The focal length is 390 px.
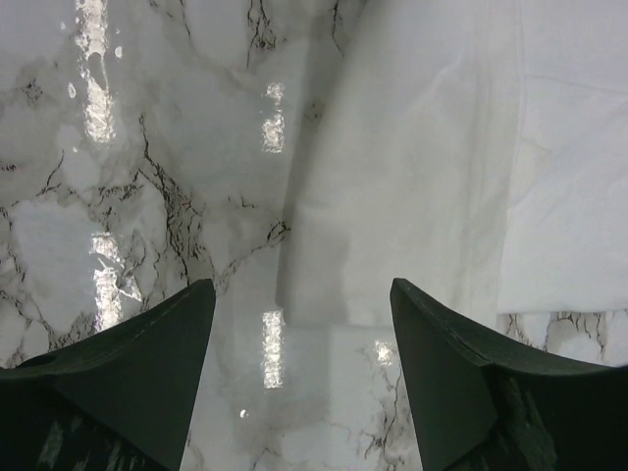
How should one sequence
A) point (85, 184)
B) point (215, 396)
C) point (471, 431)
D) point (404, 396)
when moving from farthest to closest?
point (404, 396) > point (215, 396) > point (85, 184) > point (471, 431)

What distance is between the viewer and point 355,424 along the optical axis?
0.713 ft

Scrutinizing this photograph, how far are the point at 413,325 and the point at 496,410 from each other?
0.06 meters

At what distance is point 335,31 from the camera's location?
18.7 cm

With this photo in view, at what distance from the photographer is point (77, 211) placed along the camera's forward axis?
0.17 meters

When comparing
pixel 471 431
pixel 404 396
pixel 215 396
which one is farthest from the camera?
pixel 404 396

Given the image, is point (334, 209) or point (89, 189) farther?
point (334, 209)

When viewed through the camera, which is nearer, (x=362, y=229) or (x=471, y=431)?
(x=471, y=431)

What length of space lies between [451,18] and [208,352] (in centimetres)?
21.1

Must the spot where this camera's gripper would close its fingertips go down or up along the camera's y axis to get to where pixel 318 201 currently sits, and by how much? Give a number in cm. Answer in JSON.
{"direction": "up", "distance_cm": 3.8}

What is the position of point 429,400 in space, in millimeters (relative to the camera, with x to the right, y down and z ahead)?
(31, 44, 104)

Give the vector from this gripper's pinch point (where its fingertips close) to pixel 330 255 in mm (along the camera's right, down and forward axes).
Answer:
(13, -10, 51)

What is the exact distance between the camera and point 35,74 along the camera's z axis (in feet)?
0.51

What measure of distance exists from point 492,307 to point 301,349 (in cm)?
11.6

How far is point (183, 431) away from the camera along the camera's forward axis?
117 mm

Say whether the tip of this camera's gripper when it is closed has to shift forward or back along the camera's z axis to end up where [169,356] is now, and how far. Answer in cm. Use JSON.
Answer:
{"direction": "back", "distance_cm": 4.3}

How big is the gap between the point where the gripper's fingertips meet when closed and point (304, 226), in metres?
0.05

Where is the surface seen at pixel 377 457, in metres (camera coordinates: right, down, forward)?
(0.035, 0.129, 0.224)

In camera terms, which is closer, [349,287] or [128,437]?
[128,437]

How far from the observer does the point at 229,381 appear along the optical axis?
194 millimetres

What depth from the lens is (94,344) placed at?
0.09 m

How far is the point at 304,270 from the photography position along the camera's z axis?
7.77 inches

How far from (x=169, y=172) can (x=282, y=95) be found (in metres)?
0.06

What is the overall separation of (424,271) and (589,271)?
0.12 m

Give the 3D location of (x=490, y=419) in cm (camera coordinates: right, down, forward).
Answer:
(3.0, 3.2, 6.7)

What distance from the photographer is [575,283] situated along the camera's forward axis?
244 millimetres

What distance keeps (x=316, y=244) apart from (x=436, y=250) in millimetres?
70
